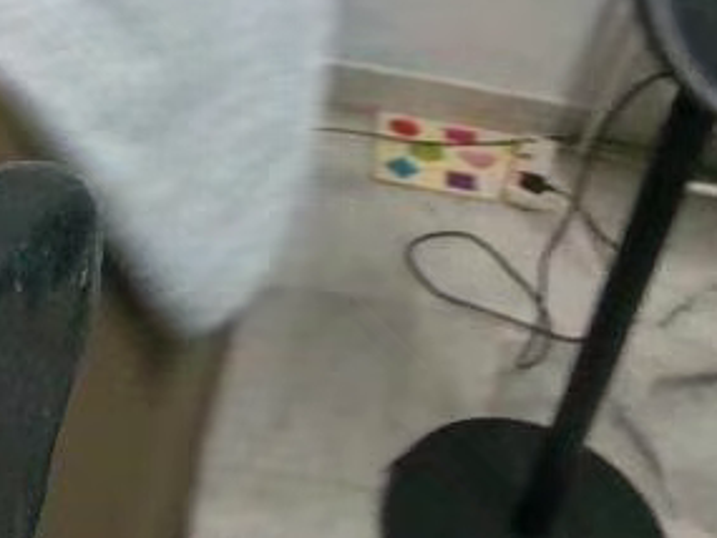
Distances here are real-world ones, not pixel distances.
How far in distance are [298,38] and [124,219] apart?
0.121 meters

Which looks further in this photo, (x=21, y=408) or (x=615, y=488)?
(x=615, y=488)

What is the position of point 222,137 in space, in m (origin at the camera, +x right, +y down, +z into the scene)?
(-0.041, -0.040, 0.303)

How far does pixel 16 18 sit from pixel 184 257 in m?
0.080

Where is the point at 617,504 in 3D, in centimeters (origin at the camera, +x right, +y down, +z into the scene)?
(26.7, 24.0, 107.5)

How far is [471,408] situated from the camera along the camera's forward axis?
116.7cm

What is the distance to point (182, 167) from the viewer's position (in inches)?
11.27

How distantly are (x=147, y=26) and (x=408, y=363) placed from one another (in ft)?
3.108

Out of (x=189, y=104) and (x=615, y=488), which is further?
(x=615, y=488)

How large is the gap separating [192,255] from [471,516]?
0.800 metres

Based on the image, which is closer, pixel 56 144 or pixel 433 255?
pixel 56 144

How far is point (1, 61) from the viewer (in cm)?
23.4

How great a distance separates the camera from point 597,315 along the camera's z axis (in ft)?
2.862

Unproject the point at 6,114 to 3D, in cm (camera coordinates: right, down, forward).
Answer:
(-8.2, -3.6, 23.5)

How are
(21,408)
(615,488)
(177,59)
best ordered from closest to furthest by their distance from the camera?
(21,408) < (177,59) < (615,488)

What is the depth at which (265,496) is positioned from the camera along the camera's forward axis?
3.357 ft

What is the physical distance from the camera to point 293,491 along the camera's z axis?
1035mm

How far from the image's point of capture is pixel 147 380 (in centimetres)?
31.5

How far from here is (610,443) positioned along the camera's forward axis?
116.7 cm

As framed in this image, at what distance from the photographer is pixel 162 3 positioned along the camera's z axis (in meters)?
0.283

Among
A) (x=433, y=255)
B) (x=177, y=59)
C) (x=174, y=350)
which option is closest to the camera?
(x=177, y=59)

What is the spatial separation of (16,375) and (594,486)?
106.6 cm

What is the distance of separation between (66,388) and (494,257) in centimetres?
130.3
